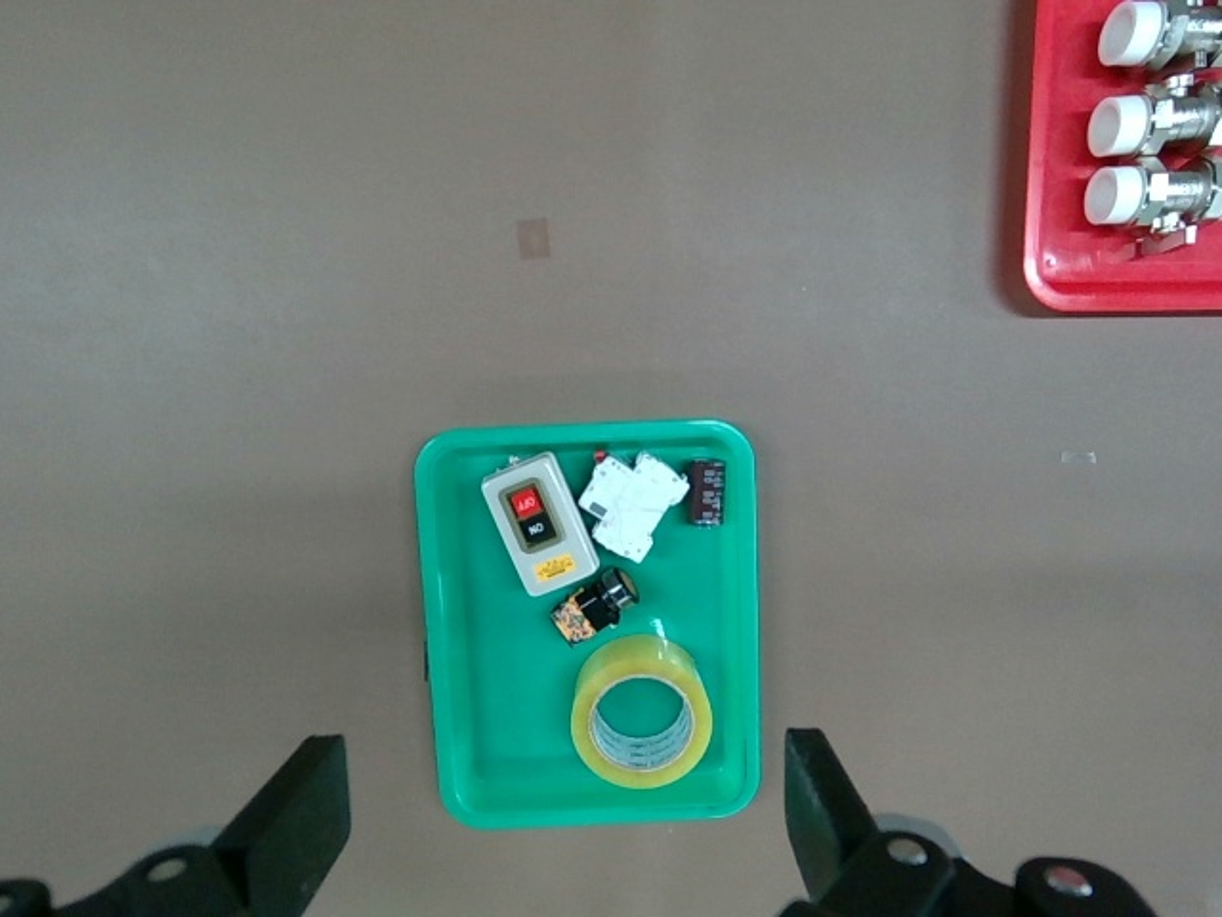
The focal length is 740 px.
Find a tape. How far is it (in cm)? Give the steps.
Position in the image: (638, 763)
Opposite edges: (614, 640), (662, 783)
Span in the image = √((662 − 614)² + (783 − 640)²) = 151 px
Physical span ≈ 11.7 cm
Depth = focal length × physical span / span in the image = 740 × 11.7 / 151 = 57.3 cm
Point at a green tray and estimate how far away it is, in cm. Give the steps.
Position in the image: (503, 669)
Opposite edges: (582, 425), (601, 822)
Span in the image = √((601 − 582)² + (822 − 425)²) = 397 px
Physical span ≈ 32.9 cm
Depth = focal length × physical span / span in the image = 740 × 32.9 / 397 = 61.3 cm
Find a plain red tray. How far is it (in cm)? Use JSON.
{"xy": [1079, 266], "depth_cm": 57.9}
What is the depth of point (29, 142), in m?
0.554
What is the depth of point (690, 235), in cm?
57.1
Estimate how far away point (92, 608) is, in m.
0.608
